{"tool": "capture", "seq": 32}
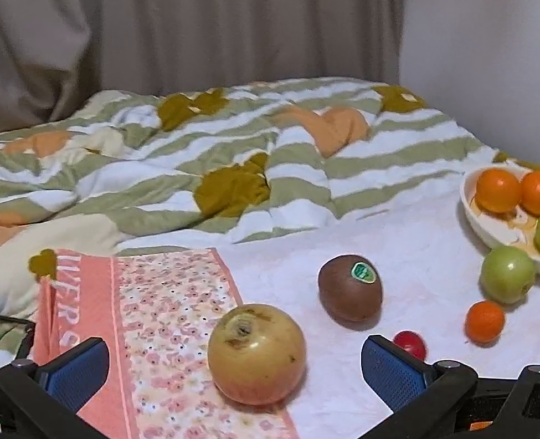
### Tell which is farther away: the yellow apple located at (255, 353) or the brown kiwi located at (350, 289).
brown kiwi

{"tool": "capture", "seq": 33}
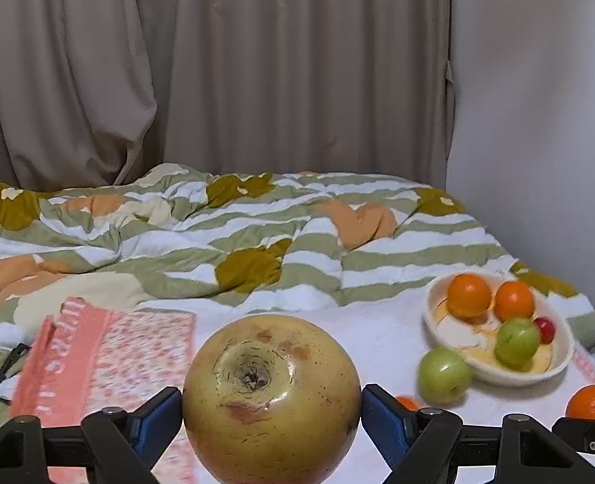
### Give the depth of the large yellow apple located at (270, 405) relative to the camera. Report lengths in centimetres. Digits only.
11.5

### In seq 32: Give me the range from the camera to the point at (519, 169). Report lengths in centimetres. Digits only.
48.8

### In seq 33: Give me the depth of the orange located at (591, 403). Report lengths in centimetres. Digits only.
16.9

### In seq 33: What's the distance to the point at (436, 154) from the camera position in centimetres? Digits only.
151.4

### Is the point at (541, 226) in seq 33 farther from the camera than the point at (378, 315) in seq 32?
yes

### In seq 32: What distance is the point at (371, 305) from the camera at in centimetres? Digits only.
32.7

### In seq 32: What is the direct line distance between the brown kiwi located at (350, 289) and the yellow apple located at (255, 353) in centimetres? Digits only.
10.6

